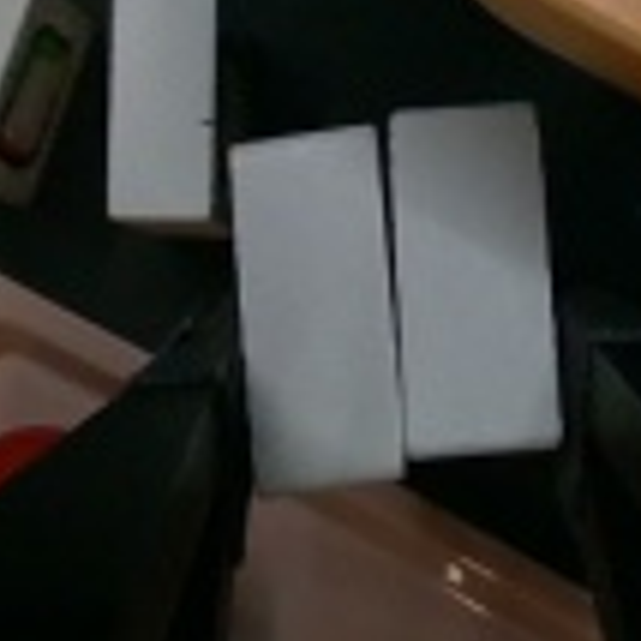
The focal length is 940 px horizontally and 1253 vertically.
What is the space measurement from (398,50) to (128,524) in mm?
168

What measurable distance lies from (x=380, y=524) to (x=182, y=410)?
12.3 centimetres

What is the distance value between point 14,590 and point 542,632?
0.167 metres

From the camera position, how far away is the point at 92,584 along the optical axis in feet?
0.256

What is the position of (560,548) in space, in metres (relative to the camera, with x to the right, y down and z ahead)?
(0.057, 0.040, 0.226)

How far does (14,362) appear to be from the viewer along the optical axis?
0.231 meters

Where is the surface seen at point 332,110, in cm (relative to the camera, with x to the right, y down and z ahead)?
(0.3, -4.0, 23.8)

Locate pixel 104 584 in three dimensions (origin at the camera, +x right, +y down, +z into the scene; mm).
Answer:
(-17, 16, 78)

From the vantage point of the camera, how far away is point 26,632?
0.243 ft

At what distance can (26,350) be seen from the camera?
8.94 inches

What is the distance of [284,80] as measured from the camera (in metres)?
0.240

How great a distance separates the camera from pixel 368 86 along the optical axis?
237 millimetres

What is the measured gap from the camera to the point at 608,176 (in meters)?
0.228

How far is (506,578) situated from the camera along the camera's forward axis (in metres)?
0.215

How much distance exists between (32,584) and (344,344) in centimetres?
5.8

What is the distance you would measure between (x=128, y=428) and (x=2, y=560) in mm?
24

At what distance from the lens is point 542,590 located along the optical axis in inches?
8.42
